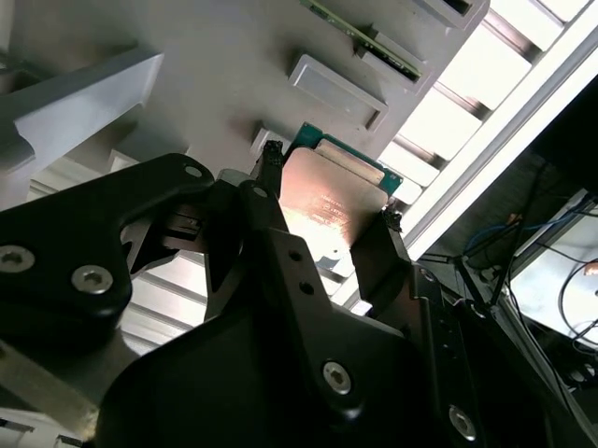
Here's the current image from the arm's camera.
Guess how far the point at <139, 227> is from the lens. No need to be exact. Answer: Close to 9 centimetres.
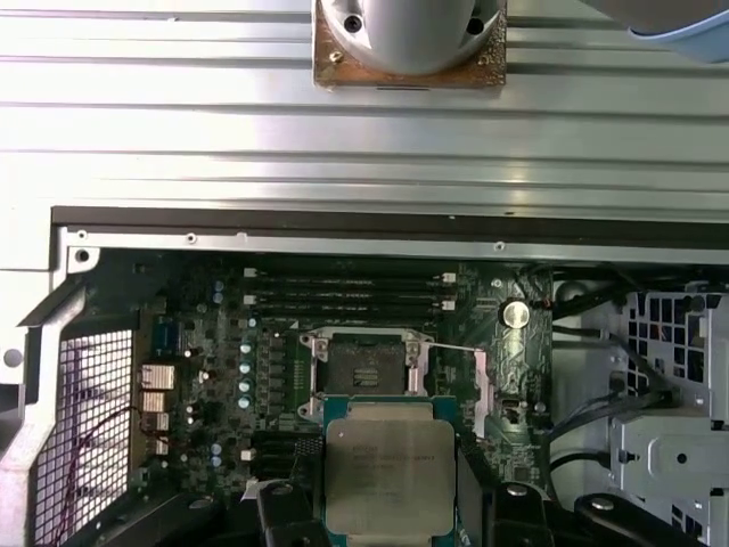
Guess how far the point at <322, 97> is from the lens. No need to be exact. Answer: Close to 38 centimetres.
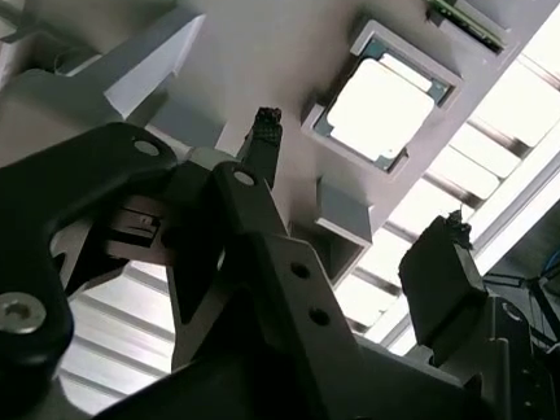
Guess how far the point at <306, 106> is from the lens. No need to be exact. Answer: Close to 27 centimetres.
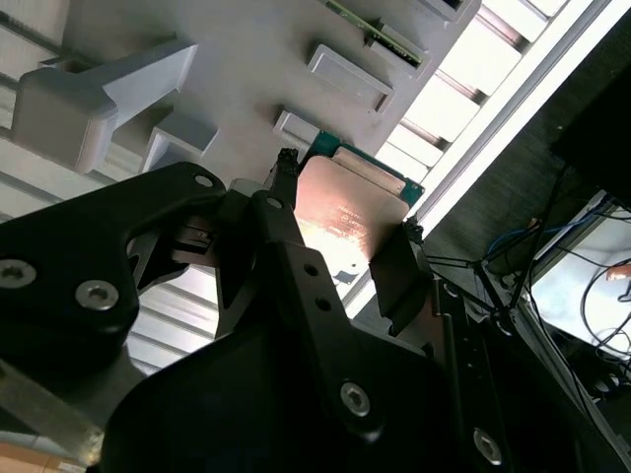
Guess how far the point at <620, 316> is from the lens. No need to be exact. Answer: Close to 136 centimetres.
